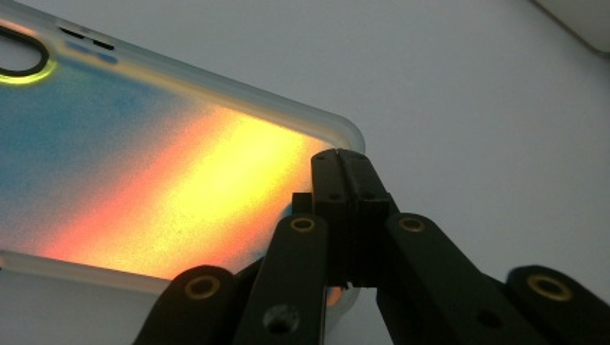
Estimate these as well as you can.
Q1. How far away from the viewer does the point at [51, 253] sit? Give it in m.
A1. 0.083 m.

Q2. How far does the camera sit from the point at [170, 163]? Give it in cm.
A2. 10.3 cm.

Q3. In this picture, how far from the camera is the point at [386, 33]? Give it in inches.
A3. 6.9 in.

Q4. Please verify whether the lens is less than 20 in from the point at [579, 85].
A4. Yes.

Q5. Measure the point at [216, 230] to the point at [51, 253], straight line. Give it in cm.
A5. 4.3 cm.

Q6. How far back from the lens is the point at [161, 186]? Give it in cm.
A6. 9.9 cm.

